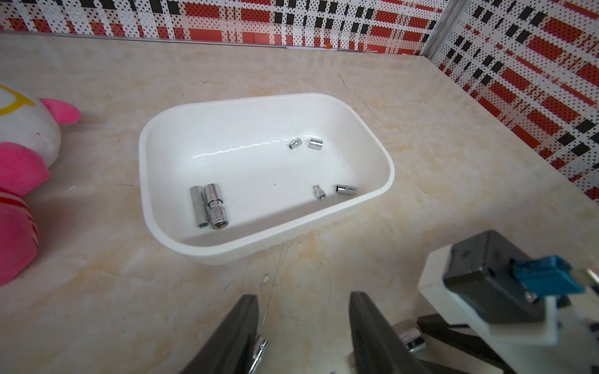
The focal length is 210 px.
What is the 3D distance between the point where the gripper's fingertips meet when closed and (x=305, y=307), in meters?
0.121

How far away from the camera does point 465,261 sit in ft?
0.361

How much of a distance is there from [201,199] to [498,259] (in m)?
0.242

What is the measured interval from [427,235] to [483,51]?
622mm

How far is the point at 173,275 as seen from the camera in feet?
0.633

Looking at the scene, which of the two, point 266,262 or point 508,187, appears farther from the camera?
point 508,187

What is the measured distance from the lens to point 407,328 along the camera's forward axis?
20.7cm

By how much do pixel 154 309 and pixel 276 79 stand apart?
38.7 centimetres

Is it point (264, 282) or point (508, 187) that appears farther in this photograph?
point (508, 187)

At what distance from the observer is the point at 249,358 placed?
8.3 centimetres

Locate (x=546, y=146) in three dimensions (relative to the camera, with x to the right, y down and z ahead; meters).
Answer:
(0.588, -0.086, 0.506)

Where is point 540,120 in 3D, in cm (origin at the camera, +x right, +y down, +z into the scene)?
(57.6, -14.4, 50.8)

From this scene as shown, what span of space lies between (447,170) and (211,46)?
51.0cm

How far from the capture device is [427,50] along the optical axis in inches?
27.64

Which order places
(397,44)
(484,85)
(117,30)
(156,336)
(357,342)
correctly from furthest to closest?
(397,44)
(484,85)
(117,30)
(156,336)
(357,342)

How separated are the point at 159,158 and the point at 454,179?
0.425 metres

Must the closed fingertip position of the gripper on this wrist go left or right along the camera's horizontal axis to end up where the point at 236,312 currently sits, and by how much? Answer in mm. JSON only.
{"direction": "left", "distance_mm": 25}

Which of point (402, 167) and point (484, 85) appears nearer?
point (402, 167)

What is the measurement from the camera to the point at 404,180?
0.327 metres

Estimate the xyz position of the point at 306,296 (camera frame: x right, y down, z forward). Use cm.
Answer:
(0.4, 10.3, 20.6)

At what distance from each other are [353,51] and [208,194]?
0.617m

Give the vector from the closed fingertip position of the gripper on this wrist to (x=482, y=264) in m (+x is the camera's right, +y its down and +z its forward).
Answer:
(0.085, -0.015, 0.004)

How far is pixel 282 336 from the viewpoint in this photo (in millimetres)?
184

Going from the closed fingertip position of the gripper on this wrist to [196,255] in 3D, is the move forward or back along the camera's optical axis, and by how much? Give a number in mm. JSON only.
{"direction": "forward", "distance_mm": 48}

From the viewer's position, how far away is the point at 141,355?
0.160 meters

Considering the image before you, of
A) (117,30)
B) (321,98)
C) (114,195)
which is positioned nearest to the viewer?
(114,195)

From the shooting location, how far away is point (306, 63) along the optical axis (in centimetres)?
48.3
